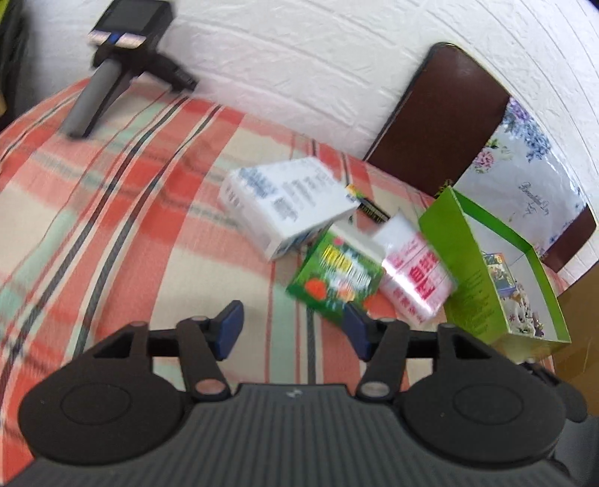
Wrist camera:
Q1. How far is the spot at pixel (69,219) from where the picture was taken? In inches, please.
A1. 6.5 inches

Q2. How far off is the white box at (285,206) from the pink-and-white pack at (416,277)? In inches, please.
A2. 5.2 inches

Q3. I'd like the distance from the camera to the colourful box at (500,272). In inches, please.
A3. 10.9 inches

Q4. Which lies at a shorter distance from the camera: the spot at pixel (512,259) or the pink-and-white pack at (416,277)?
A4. the pink-and-white pack at (416,277)

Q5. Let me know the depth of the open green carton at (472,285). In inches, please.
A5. 9.4 inches

